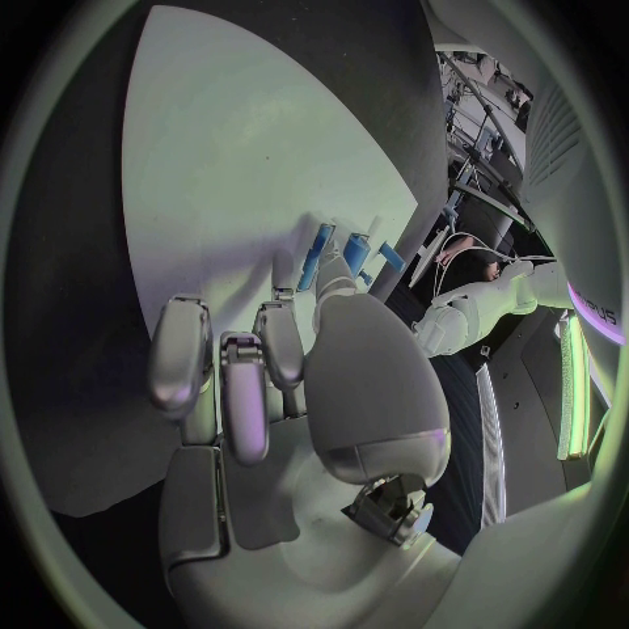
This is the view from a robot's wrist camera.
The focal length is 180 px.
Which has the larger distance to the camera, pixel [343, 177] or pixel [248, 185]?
pixel [343, 177]
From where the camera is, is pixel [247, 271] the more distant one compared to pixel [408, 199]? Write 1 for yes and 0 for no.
0
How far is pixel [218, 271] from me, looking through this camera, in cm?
approximately 10 centimeters
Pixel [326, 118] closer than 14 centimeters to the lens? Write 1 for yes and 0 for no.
1
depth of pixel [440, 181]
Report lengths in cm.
approximately 32 centimeters
